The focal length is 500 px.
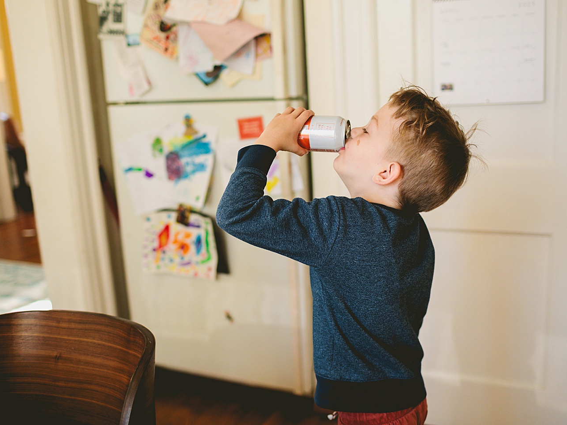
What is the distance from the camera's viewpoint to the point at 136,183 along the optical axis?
6.38 feet

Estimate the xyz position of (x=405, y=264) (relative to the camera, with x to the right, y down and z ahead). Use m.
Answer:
(0.22, 0.10, 0.91)

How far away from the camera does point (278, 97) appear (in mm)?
1655

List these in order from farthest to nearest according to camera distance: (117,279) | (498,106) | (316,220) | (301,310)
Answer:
(117,279) > (301,310) > (498,106) > (316,220)

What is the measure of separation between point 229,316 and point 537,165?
1.21 meters

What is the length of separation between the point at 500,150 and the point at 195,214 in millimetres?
1078

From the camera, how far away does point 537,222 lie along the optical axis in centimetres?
151

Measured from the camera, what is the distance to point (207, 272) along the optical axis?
1.91 metres

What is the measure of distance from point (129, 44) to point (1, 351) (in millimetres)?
1263

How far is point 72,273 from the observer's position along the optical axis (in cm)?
207

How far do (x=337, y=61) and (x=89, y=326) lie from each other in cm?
112

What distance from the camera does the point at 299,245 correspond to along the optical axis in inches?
33.0

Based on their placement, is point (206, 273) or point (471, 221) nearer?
point (471, 221)

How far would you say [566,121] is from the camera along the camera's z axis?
1425 mm

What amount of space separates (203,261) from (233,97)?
63cm

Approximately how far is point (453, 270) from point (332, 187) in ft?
1.61

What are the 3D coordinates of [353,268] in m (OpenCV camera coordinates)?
(0.12, 0.10, 0.85)

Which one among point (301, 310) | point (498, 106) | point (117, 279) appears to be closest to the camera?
point (498, 106)

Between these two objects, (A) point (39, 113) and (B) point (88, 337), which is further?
(A) point (39, 113)

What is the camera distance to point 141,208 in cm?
196

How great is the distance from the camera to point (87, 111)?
1.97m

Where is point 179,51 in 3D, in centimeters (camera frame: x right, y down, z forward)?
(-37, -57, 176)

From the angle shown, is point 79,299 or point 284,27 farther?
point 79,299
